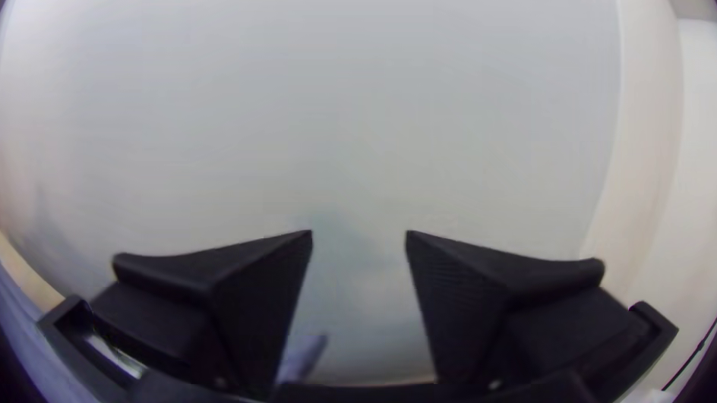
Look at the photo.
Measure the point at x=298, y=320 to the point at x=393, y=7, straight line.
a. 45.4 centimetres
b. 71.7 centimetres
a

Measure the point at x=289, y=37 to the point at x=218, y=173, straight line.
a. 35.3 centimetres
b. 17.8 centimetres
b

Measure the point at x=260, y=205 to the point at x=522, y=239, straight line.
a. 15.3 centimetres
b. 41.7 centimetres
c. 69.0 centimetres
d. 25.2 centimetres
b

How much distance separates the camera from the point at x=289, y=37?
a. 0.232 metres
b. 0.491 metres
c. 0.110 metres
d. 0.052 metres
a

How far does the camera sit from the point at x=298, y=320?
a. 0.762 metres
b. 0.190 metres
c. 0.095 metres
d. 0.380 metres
d

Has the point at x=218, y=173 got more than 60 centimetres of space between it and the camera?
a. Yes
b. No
b

